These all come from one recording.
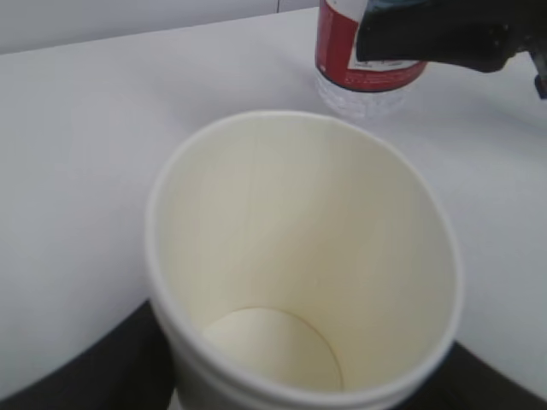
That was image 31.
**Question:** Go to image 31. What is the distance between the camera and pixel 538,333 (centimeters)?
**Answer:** 20.1 cm

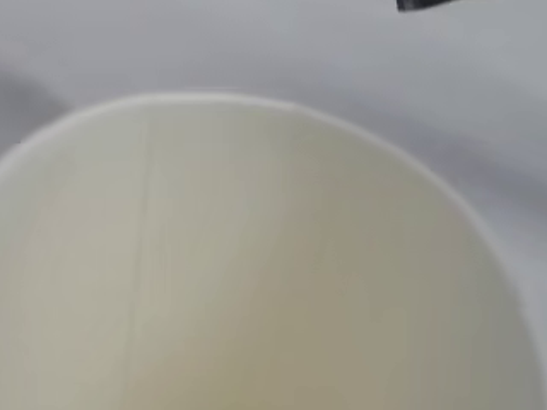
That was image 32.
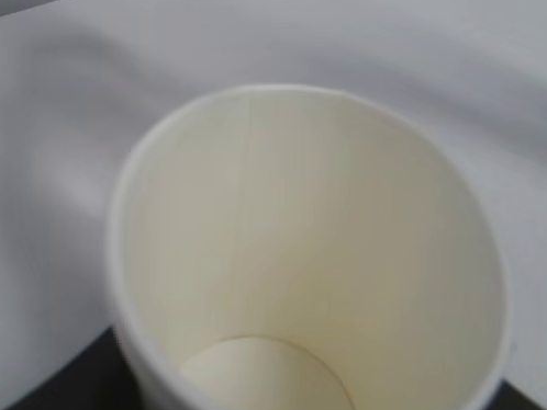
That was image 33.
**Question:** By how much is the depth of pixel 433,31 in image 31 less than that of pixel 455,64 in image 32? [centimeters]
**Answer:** 29.1 cm

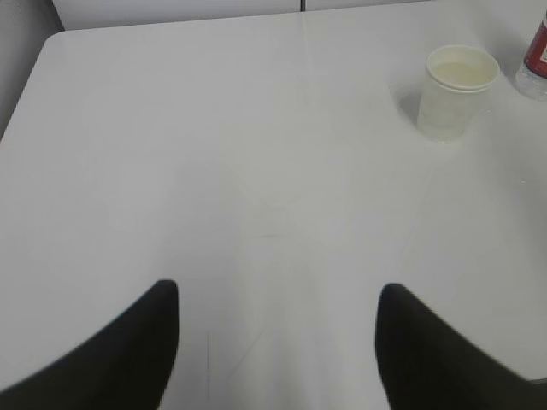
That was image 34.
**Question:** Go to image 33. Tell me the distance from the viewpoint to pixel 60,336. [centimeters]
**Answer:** 20.6 cm

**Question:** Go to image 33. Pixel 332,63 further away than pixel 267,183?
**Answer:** Yep

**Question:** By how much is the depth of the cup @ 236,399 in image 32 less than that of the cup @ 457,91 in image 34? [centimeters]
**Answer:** 27.2 cm

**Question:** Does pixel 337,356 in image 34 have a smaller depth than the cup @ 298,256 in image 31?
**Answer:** Nope

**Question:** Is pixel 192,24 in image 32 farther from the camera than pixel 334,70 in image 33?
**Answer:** Yep

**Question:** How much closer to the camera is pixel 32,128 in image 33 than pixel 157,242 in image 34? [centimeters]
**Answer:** 11.8 cm

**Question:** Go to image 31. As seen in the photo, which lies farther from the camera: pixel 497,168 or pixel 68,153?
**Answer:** Pixel 497,168

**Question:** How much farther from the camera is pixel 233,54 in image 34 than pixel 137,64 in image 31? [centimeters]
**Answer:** 26.3 cm

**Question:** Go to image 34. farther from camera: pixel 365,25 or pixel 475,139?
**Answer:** Pixel 365,25

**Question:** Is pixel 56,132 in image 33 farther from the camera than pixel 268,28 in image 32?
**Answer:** Nope

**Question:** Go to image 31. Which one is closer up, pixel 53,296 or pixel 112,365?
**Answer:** Pixel 112,365

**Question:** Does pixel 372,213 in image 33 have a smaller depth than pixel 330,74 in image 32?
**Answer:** Yep

